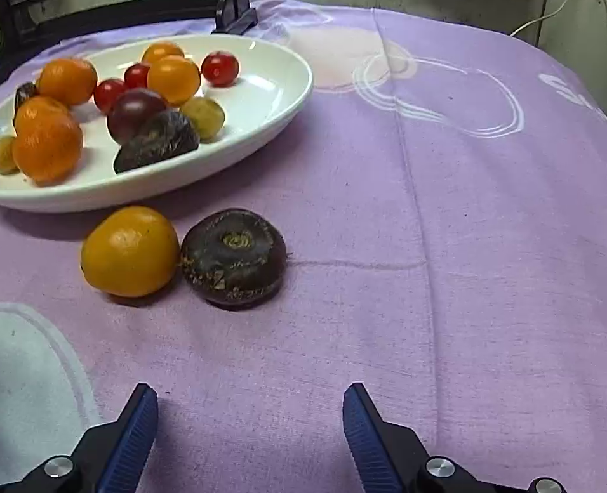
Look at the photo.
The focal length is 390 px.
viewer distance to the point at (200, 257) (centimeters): 14.8
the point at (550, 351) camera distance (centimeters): 14.0
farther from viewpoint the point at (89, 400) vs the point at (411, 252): point at (411, 252)
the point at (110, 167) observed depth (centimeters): 21.0
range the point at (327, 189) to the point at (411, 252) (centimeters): 5.8
